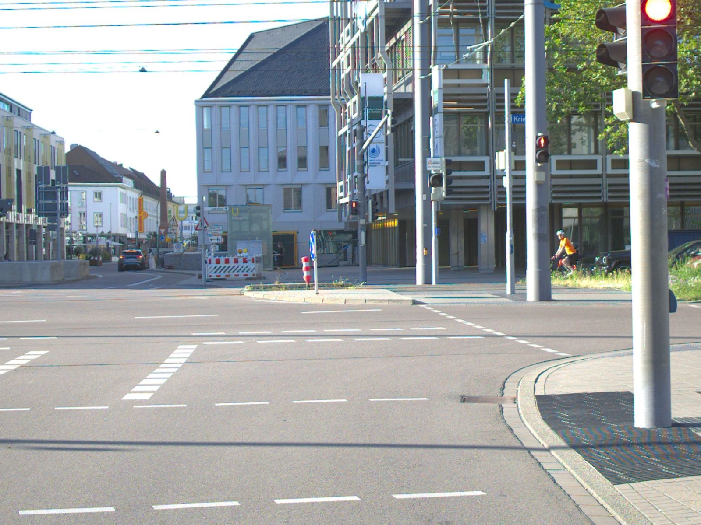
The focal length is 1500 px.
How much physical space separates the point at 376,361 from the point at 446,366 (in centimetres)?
111

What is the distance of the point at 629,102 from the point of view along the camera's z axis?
66.2 m

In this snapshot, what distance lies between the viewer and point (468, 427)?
1172 centimetres

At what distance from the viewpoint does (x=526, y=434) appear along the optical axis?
1148cm

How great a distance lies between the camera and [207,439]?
36.5ft

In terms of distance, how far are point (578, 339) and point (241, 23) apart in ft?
60.5

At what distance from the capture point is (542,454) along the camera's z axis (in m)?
10.5

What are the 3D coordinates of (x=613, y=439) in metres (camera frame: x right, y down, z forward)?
(1.92, 1.29, 10.96)

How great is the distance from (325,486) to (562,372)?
7610mm

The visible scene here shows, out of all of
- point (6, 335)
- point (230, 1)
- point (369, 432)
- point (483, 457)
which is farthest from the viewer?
point (230, 1)

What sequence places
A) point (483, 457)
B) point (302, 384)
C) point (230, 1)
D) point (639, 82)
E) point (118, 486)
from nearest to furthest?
point (118, 486) → point (483, 457) → point (302, 384) → point (230, 1) → point (639, 82)

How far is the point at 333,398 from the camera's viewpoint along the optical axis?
44.9 ft

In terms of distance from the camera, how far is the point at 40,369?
1696 centimetres

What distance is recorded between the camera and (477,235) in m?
74.6

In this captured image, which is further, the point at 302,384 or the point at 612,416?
the point at 302,384

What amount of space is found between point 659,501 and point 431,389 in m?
6.02

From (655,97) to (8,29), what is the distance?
3800 cm

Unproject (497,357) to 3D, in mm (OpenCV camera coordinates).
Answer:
(1790, 1150, 18358)

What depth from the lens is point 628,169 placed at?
66256 mm

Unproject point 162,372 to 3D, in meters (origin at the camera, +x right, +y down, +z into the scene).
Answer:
(-2.06, 1.19, 16.47)

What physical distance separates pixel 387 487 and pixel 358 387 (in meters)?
5.62

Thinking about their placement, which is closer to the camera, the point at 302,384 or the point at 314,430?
the point at 314,430

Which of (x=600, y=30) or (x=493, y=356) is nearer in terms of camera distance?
(x=493, y=356)
